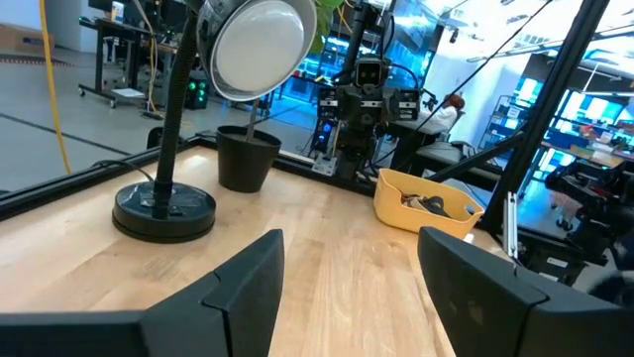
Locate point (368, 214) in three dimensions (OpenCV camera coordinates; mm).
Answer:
(99, 67, 656)

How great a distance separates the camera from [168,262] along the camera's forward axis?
1.172 feet

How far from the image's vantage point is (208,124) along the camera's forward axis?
13.788 feet

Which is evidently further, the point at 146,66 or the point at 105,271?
the point at 146,66

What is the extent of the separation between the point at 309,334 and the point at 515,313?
0.289 metres

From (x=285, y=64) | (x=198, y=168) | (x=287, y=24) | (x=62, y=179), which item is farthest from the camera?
(x=198, y=168)

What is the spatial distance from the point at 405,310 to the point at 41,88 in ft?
15.915

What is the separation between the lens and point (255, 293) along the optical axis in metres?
0.073

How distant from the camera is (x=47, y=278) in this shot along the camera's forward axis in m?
0.293

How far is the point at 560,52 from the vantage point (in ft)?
2.112

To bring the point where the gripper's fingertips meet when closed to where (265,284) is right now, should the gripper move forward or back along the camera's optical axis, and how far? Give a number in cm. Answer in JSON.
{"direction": "back", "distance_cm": 2.8}

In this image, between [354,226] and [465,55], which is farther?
[465,55]

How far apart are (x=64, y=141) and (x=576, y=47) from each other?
129.99 inches

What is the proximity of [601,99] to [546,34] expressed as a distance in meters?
1.160

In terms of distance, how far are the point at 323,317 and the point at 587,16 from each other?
28.65 inches

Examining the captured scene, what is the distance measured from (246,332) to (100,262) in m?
0.341

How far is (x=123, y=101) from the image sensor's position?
159.45 inches

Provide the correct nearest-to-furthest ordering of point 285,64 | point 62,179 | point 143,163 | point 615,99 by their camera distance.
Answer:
point 285,64
point 62,179
point 143,163
point 615,99

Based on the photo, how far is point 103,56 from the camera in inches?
163.29

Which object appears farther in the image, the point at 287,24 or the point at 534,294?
the point at 287,24

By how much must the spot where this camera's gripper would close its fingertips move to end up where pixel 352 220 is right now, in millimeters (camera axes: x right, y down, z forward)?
(51, 54, 499)

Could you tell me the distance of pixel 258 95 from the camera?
350 millimetres

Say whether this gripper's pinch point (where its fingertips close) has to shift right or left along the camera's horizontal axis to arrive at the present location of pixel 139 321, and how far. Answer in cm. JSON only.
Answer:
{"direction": "left", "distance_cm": 3.0}

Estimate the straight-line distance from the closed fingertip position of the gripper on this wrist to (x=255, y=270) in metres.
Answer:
0.043

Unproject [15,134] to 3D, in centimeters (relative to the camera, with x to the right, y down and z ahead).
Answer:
(-237.5, -37.0, 248.0)

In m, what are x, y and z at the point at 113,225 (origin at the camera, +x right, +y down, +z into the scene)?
(-0.254, 0.054, 0.392)

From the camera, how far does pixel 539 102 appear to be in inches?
26.43
